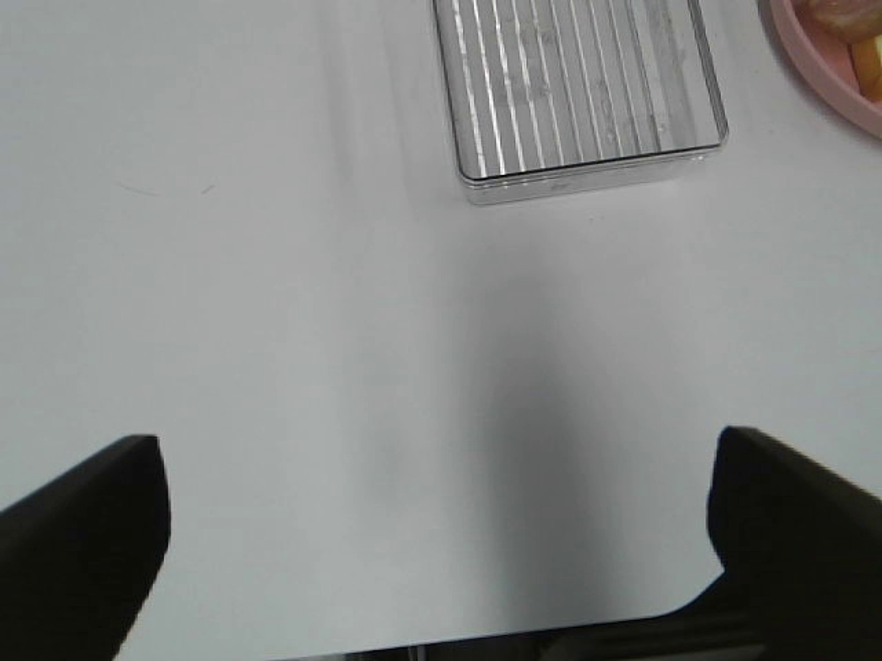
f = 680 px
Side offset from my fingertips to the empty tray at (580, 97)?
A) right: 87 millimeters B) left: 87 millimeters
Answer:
A
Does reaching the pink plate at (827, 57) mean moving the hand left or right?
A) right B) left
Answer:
A
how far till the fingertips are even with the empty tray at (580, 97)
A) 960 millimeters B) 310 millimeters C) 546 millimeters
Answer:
B
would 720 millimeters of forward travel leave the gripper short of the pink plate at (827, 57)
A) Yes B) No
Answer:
B
